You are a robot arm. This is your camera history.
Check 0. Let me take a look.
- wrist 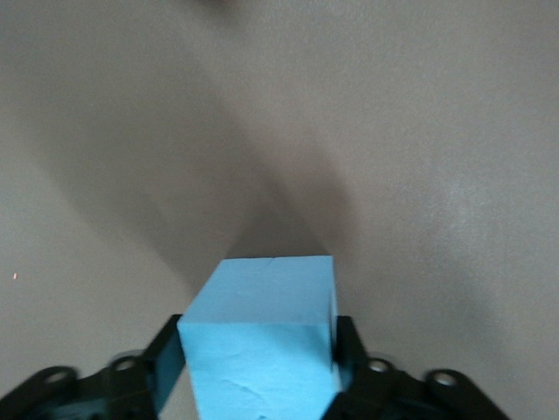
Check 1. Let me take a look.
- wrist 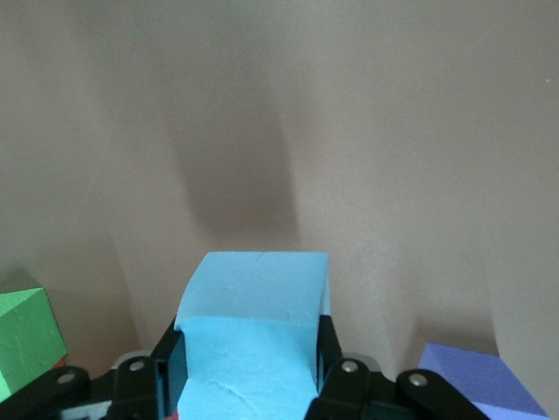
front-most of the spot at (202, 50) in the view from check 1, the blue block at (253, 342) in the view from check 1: blue block at (253, 342) in the view from check 1
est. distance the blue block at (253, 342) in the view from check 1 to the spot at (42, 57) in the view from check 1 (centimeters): 24.8
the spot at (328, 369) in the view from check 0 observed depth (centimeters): 12.6
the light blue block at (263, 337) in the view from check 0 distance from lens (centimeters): 12.4
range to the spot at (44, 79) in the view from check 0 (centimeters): 17.1
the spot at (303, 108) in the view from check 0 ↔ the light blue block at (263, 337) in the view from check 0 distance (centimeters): 10.1
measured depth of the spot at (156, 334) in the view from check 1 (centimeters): 30.3
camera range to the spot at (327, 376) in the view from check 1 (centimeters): 11.3
